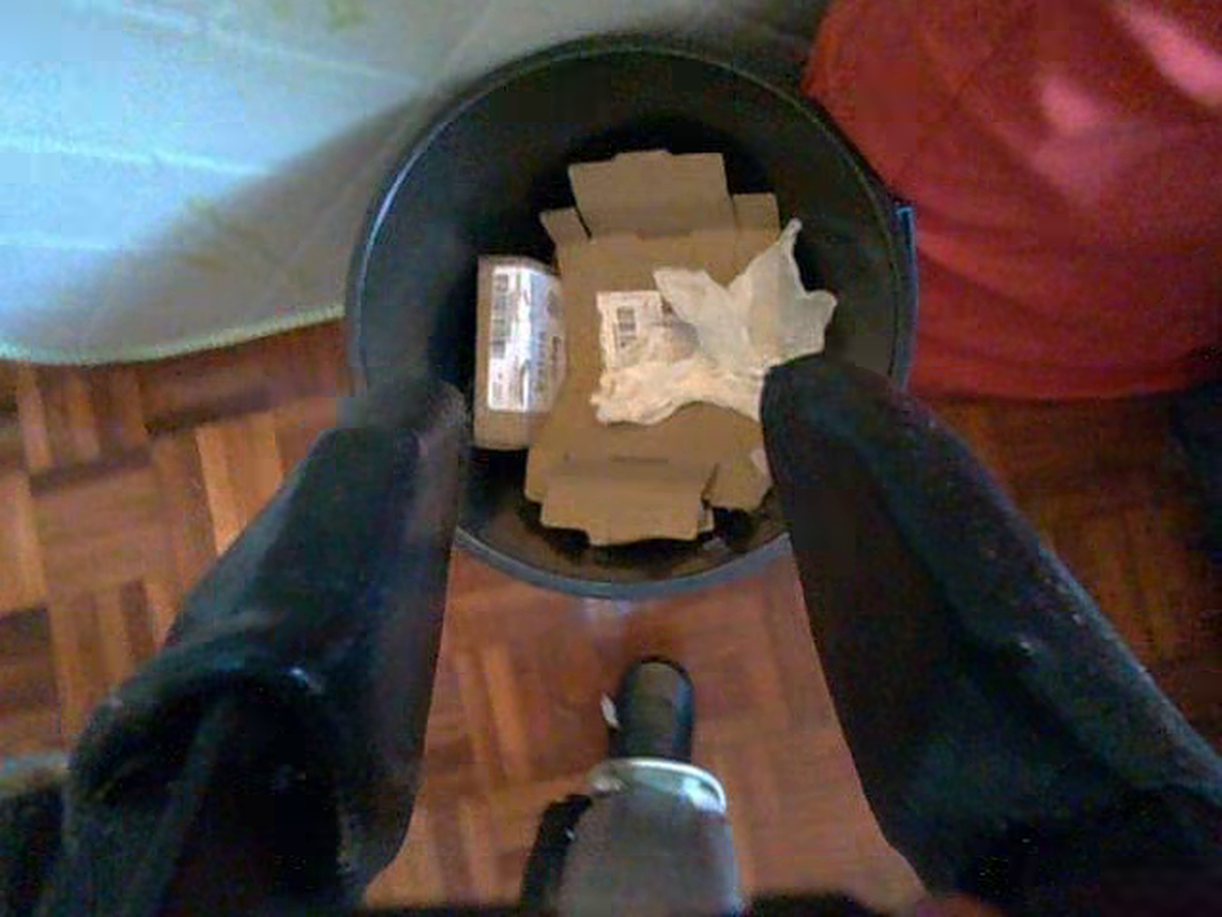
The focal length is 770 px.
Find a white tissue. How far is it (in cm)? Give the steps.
Location: (757, 323)
Opposite edges: (599, 384), (834, 298)
Apparent size = sqrt((834 - 599)**2 + (384 - 298)**2) = 250 px
True size ~ 16.0 cm
Distance = focal length * true size / apparent size = 770 * 16.0 / 250 = 49.3 cm
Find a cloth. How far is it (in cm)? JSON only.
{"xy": [1045, 128], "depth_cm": 30.2}
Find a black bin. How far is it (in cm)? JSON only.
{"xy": [464, 195], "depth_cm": 45.4}
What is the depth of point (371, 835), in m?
0.067
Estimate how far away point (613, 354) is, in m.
0.516
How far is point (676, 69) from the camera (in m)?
0.403
